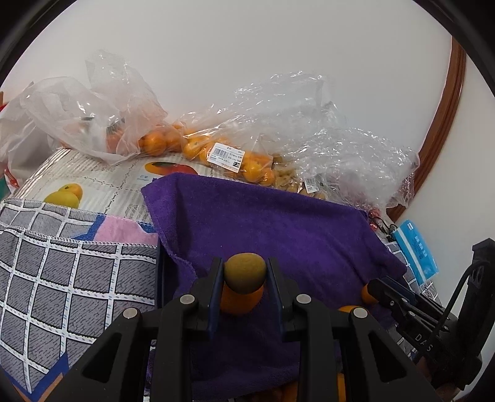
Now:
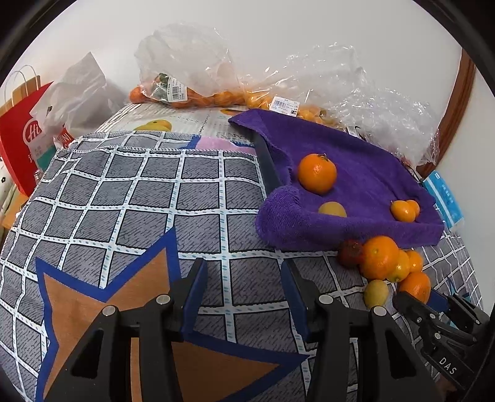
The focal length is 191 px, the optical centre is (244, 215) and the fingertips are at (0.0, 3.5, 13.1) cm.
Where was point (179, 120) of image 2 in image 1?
[93, 184]
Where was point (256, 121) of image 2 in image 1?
[164, 202]
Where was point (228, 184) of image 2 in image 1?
[116, 306]
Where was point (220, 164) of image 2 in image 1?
[114, 268]
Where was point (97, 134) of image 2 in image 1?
[15, 200]
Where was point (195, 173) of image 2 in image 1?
[86, 283]
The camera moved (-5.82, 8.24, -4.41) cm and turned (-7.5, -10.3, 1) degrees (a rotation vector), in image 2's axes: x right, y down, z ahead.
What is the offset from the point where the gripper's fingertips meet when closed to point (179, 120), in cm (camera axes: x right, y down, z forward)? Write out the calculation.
Match in image 1: (93, 184)
Lens distortion: too large to triangulate
Estimated depth ≈ 25.3 cm
Right of the camera ≈ -9.9 cm
Down from the camera ≈ -14.5 cm
From the fingertips = (right, down, depth) - fingertips = (-9.9, -14.5, 25.3) - (0.0, 3.5, 13.1) = (-9.9, -18.0, 12.2) cm
Between the fingers? no
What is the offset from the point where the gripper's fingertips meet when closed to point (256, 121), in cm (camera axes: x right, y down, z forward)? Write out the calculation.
Match in image 1: (164, 202)
Lens distortion: too large to triangulate
Estimated depth ≈ 21.4 cm
Right of the camera ≈ 1.5 cm
Down from the camera ≈ -11.5 cm
From the fingertips = (right, down, depth) - fingertips = (1.5, -11.5, 21.4) - (0.0, 3.5, 13.1) = (1.5, -15.0, 8.3) cm
Between the fingers? no
